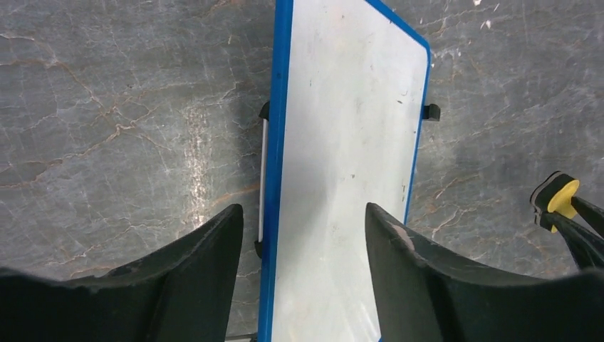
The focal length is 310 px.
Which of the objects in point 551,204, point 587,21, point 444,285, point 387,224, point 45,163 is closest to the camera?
point 444,285

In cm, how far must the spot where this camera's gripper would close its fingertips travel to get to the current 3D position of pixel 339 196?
2.7

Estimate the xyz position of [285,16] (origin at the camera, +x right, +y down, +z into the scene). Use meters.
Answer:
(-0.008, -0.057, 0.112)

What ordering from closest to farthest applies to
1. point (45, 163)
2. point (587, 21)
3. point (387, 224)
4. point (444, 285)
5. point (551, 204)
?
point (444, 285) < point (387, 224) < point (45, 163) < point (551, 204) < point (587, 21)

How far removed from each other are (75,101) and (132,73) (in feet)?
0.17

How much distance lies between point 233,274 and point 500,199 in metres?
0.34

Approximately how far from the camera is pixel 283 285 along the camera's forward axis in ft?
0.46

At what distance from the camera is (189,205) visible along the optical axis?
28.5 centimetres

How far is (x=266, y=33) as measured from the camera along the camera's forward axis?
0.27m

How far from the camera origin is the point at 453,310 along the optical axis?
6.0 centimetres

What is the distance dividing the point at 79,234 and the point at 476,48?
0.42 meters

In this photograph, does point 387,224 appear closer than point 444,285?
No

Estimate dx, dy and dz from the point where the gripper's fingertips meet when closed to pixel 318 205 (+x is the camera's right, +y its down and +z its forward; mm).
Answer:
(7, -2, 2)

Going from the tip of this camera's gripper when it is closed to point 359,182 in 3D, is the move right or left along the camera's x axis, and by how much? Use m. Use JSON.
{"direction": "right", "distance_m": 0.034}

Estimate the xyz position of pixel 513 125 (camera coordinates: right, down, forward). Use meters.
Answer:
(0.230, -0.052, 0.339)

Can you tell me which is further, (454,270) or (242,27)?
(242,27)

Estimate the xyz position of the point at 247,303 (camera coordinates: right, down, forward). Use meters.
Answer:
(-0.062, 0.136, 0.319)

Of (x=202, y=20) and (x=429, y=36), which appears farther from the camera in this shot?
(x=429, y=36)

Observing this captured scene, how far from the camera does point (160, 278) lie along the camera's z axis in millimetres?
67

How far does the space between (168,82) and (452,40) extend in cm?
27.2

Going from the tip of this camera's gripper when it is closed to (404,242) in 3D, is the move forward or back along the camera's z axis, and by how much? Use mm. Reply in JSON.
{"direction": "back", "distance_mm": 53}

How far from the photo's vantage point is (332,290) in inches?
7.04

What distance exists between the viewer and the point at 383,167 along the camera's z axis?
21.7 centimetres

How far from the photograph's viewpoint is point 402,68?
8.62 inches

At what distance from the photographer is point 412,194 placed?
33.0cm

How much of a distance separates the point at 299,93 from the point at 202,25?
0.18 meters

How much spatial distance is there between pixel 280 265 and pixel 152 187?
19.2cm
